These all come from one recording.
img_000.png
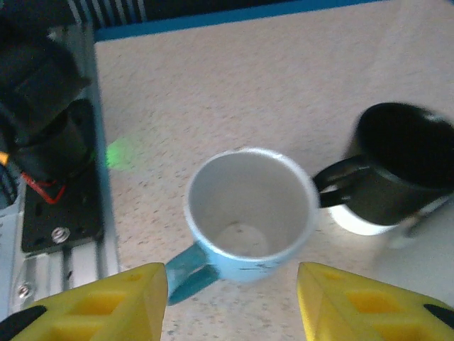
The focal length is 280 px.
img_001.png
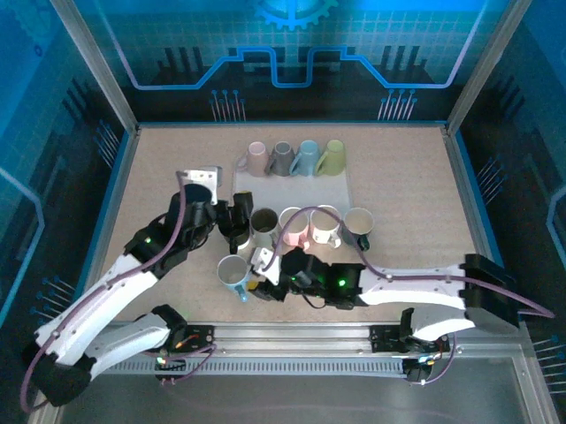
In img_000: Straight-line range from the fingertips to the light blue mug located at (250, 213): 0.161 metres.
